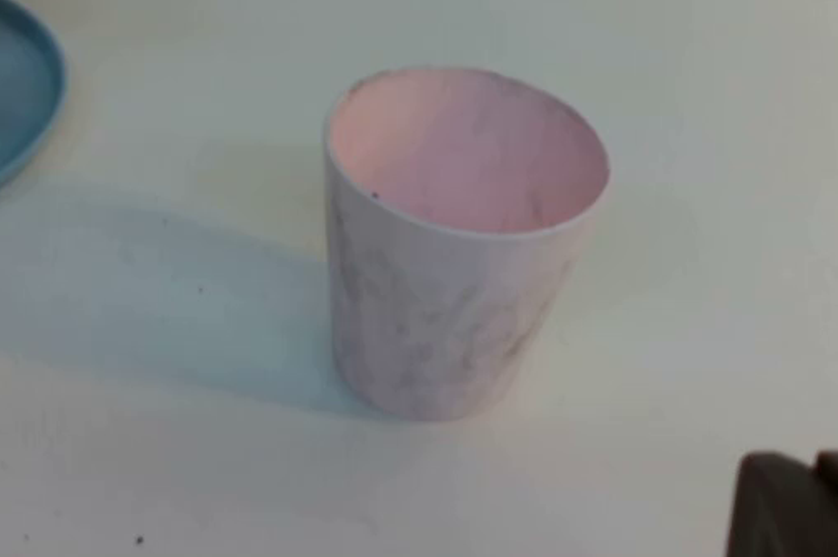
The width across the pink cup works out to 7 centimeters.
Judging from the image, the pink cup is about 10 centimeters long.
